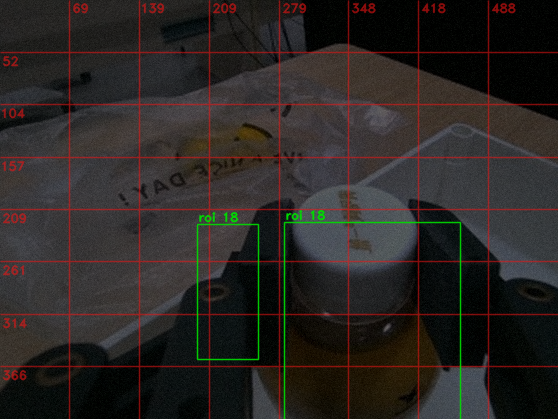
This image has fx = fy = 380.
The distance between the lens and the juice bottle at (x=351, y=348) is 3.1 inches.
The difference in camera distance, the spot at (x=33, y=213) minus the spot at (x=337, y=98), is -4.1 inches.
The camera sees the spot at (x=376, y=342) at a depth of 3.1 inches.
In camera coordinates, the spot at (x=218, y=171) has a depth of 14.0 inches.
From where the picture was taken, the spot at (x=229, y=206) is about 7.9 inches away.
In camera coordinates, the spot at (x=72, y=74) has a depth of 50.6 inches.
